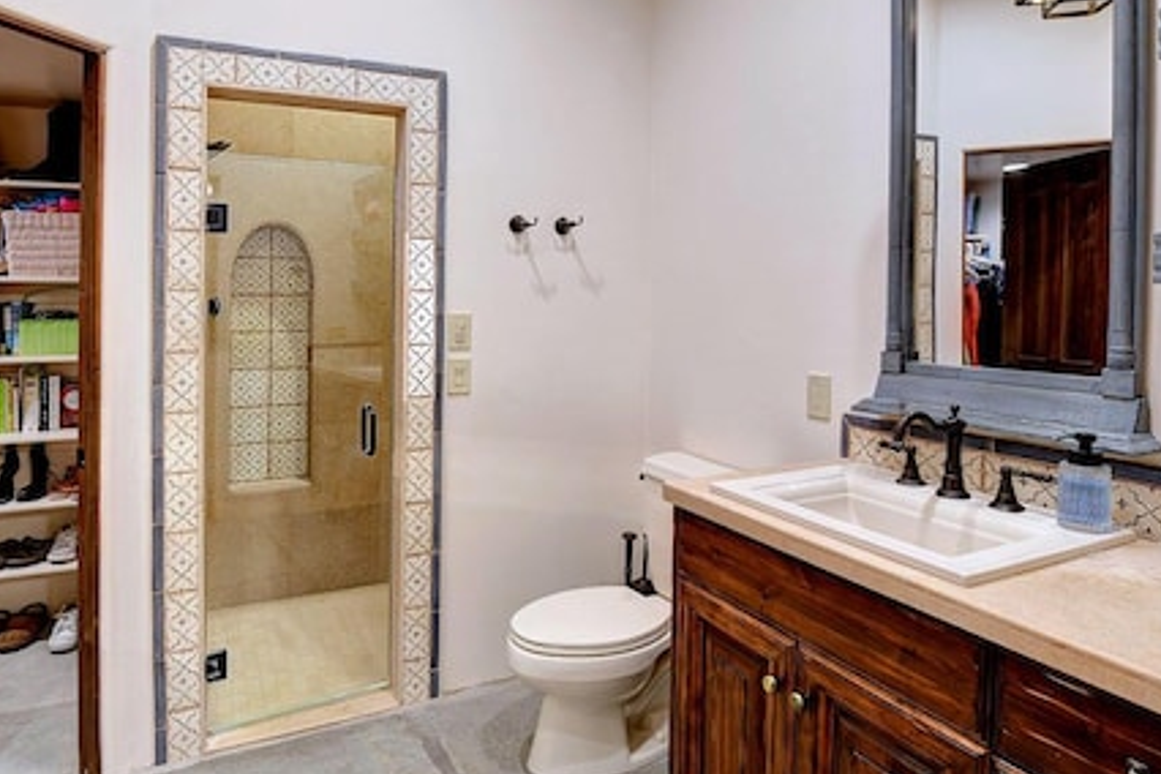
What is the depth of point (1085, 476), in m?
1.401
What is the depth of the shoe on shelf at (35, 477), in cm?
319.5
